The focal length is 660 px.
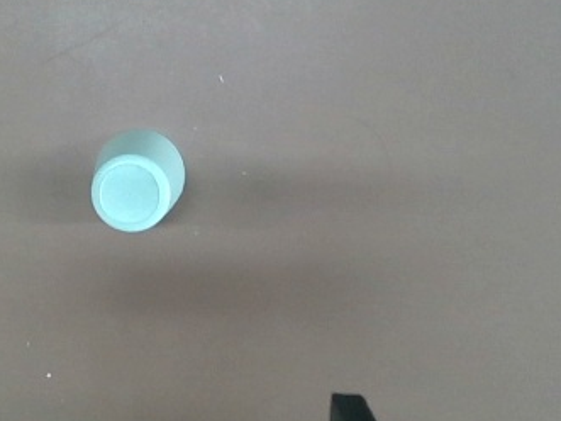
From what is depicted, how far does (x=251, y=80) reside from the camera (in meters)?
0.529

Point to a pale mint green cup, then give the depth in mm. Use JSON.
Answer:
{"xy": [136, 185], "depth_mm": 452}

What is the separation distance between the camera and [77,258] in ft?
1.782

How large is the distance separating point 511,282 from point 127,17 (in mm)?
392

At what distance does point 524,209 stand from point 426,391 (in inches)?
7.05

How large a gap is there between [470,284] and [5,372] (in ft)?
1.345

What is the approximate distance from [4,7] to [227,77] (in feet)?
0.617

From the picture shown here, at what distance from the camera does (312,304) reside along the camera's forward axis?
0.578 meters

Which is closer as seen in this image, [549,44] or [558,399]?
[549,44]

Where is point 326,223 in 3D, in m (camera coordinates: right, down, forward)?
(0.037, 0.010, 0.564)

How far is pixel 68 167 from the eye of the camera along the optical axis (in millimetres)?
525

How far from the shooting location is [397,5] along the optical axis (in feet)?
1.741

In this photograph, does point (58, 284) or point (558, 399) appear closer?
point (58, 284)

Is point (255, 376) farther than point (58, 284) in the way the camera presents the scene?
Yes

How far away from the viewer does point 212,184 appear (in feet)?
1.784

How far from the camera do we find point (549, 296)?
60.3 centimetres

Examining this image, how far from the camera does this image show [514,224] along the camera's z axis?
0.585 m

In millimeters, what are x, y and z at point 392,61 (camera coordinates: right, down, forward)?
(89, -120, 540)
